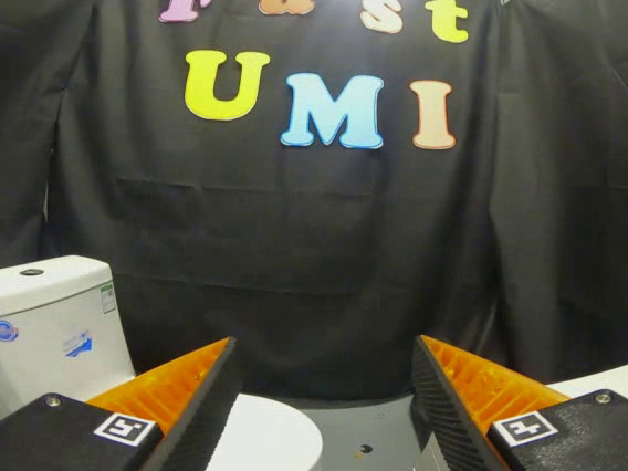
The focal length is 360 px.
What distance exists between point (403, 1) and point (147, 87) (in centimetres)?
114.5

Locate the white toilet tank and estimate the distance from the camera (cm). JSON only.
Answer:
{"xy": [45, 326], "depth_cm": 48.3}

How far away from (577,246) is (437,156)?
2.020 ft

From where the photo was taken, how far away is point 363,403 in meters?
1.167

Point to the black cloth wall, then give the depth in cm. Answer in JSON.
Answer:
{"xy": [305, 265], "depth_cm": 121.4}

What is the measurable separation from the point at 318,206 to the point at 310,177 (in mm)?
117

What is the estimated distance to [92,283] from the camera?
0.625m

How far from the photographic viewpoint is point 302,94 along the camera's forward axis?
1.217 m

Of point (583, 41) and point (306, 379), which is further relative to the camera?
point (306, 379)

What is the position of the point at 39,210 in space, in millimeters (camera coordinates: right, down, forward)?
(-1054, -64, 1093)

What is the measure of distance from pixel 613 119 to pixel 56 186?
184.8 cm

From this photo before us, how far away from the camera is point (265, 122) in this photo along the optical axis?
122.1cm

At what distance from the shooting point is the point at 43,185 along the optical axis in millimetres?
1104

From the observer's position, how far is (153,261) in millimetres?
1216

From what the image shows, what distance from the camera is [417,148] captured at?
3.950 ft

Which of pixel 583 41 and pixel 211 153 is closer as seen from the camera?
pixel 583 41

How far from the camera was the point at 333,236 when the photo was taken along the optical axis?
121.1 centimetres

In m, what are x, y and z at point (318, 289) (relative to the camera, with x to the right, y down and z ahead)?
(0.015, 0.209, 1.216)
